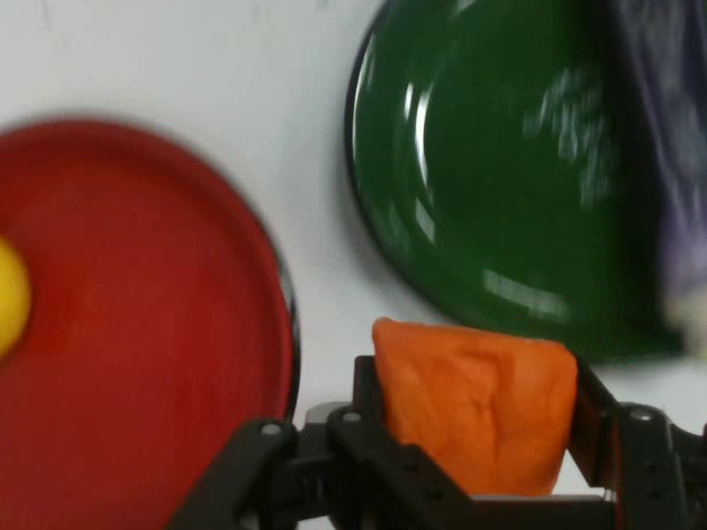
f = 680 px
* **distance camera to pixel column 263, row 387 (m):** 0.318
* **pixel column 617, row 346 distance to camera (m):** 0.291
* **measured distance pixel column 49, row 209 to pixel column 679, row 270 (m):** 0.290
* **pixel column 316, row 261 / pixel column 406, row 140 distance (m):** 0.071
* **viewer distance to pixel column 406, row 140 (m):** 0.312
* **pixel column 679, row 270 observed depth (m):** 0.276
* **pixel column 617, row 346 to pixel column 73, row 230 dist (m):** 0.260
